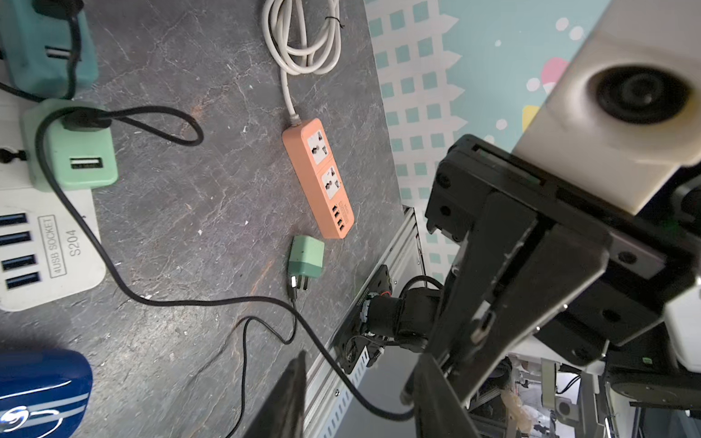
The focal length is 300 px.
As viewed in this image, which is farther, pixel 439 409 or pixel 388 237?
pixel 388 237

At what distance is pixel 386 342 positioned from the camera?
1.636ft

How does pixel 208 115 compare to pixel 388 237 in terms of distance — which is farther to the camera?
pixel 388 237

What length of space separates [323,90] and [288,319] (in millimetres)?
310

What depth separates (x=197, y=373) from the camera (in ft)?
0.941

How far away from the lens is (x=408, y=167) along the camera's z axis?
732 millimetres

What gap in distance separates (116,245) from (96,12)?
15.8 cm

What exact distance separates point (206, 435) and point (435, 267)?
25.40 inches

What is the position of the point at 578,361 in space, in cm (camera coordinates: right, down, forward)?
(11.0, 6.4, 14.5)

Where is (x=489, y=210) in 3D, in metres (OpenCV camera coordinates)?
(0.058, -0.003, 0.124)

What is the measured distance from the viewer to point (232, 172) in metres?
0.318

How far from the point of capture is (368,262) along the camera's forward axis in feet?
1.879

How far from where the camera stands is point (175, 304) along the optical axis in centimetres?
26.8

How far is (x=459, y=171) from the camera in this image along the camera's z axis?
0.134 metres

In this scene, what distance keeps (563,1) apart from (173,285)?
0.665 m

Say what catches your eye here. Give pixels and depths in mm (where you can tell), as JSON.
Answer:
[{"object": "black cable", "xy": [202, 302]}, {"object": "light green adapter", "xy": [75, 151], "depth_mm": 152}]

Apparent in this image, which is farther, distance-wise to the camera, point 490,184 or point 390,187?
point 390,187

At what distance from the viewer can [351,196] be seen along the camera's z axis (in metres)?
0.520
